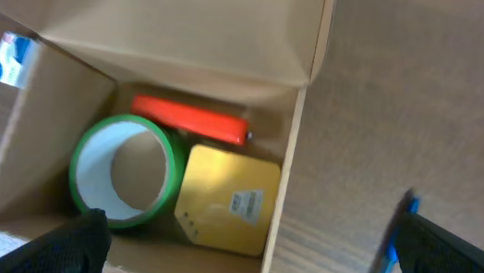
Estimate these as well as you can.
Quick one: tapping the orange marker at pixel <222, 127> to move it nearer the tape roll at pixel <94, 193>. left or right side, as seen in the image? right
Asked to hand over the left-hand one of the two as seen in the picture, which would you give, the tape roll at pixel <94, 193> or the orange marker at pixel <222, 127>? the tape roll
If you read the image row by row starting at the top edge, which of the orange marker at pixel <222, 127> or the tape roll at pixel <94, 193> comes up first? the orange marker
